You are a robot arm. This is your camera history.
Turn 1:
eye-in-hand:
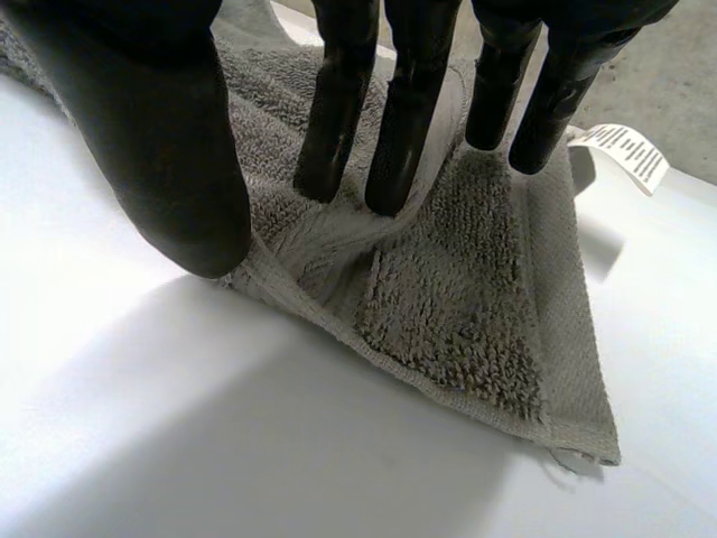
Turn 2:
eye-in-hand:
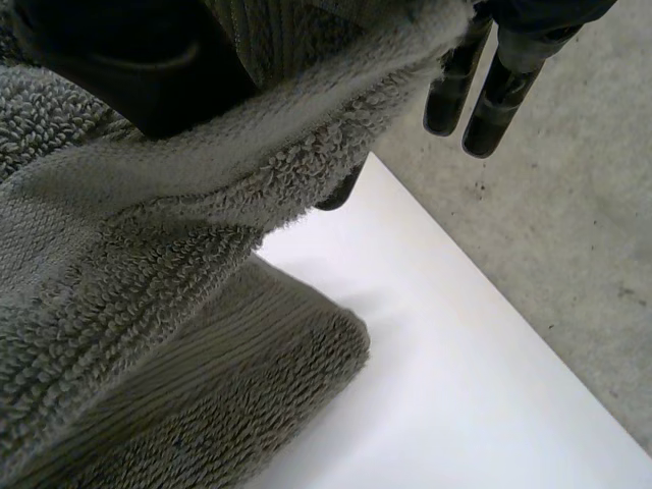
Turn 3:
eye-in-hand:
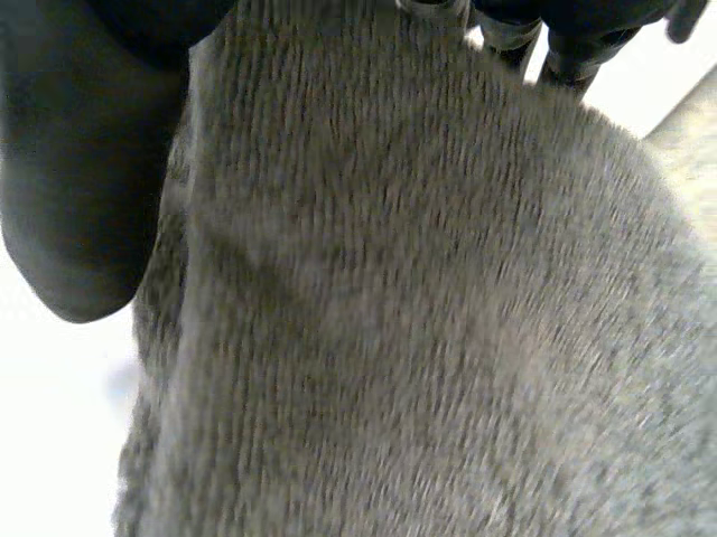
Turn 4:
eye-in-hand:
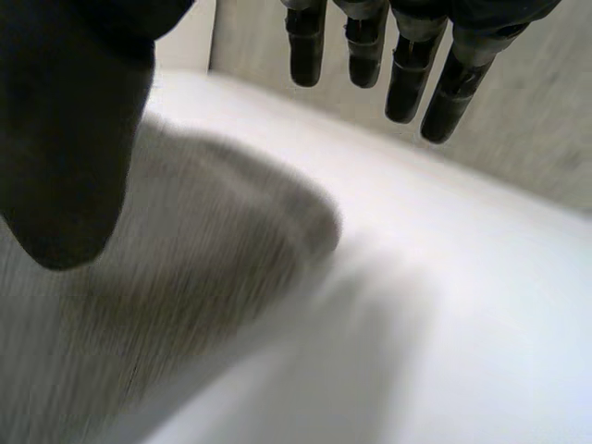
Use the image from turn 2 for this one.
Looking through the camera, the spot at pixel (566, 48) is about 47.1 centimeters away.
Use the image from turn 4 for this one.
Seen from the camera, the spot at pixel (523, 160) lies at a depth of 57.7 centimeters.
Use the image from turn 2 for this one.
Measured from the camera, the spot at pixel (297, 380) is 15.0 centimeters away.
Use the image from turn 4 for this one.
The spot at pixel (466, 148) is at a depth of 62.2 centimeters.
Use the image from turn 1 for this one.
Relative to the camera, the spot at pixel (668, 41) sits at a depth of 49.2 centimeters.
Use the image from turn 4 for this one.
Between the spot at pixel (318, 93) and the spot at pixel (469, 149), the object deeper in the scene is the spot at pixel (318, 93).
